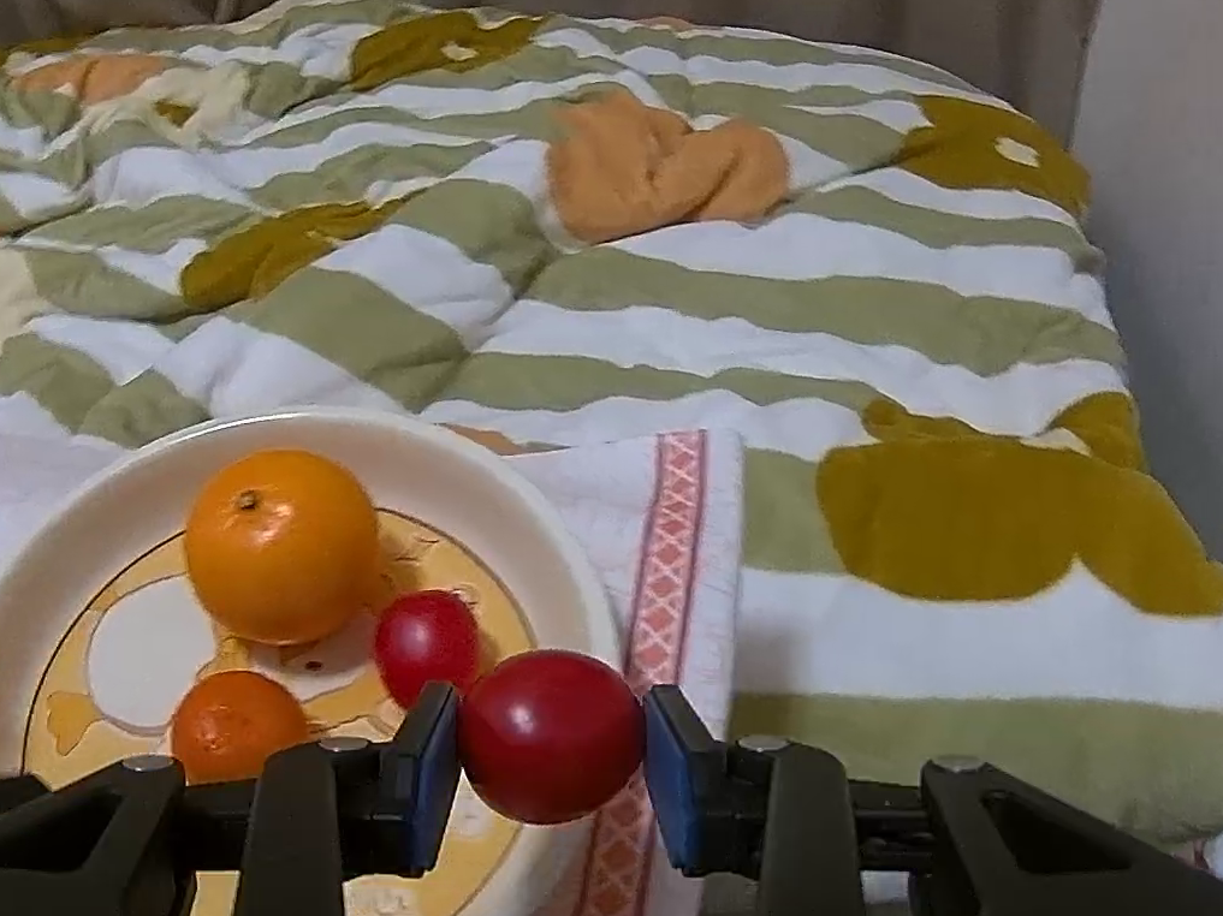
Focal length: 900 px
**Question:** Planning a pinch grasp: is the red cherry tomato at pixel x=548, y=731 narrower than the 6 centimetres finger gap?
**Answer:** Yes.

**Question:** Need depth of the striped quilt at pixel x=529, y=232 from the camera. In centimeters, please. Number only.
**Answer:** 70.4

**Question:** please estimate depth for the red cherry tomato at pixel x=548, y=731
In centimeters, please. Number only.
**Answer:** 13.2

